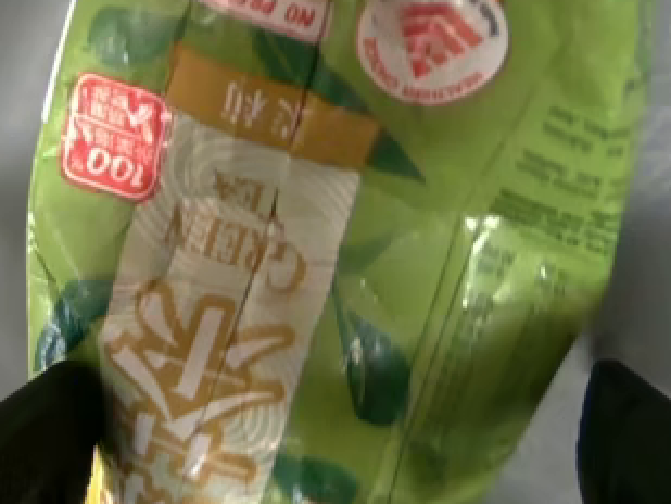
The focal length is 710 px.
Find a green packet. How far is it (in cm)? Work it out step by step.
Location: (333, 164)
Opposite edges: (45, 130), (622, 202)
Size in pixels = sqrt((622 - 45)**2 + (202 - 130)**2) = 581 px
Actual size ~ 6.8 cm
Distance = focal length * actual size / size in pixels = 710 * 6.8 / 581 = 8.3 cm
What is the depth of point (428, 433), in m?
0.083
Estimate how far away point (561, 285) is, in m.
0.081
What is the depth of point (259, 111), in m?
0.078
